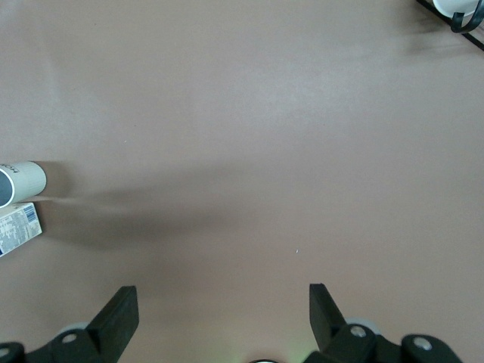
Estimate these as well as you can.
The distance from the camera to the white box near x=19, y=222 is 0.577 meters.
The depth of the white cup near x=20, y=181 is 0.551 meters.
